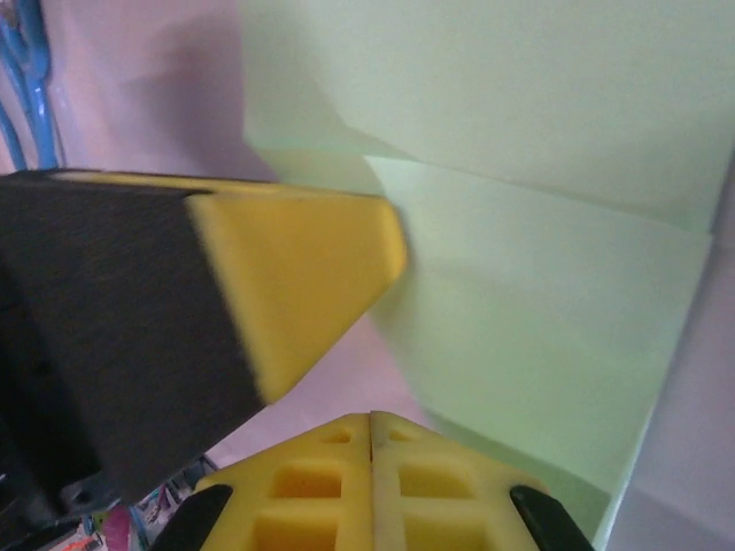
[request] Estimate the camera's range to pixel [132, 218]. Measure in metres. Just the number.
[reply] 0.064
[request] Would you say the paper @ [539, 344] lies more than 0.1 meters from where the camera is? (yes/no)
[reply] No
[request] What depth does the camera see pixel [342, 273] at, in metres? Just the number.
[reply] 0.078
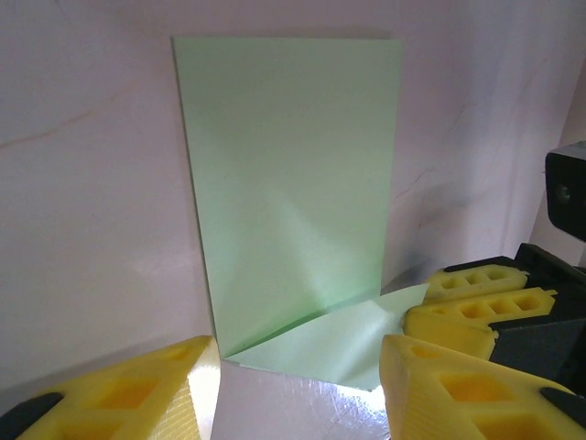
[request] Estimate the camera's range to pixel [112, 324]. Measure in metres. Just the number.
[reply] 0.092
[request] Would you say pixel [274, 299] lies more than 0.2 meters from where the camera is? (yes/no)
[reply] No
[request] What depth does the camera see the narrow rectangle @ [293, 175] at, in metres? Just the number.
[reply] 0.126
